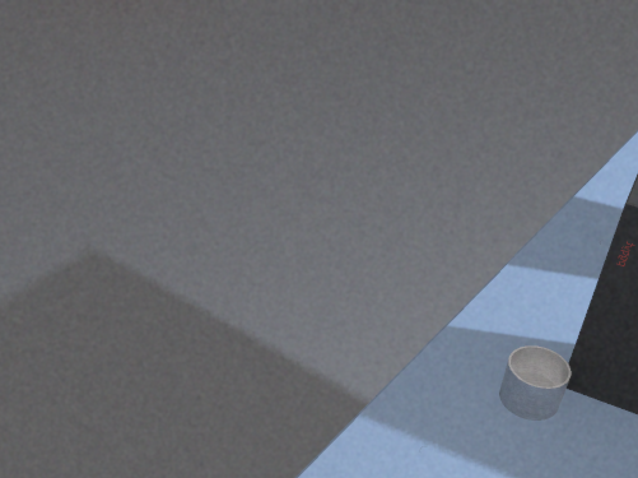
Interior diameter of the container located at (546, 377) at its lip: 3 cm
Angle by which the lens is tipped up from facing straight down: 55 degrees
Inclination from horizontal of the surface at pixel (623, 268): 90 degrees
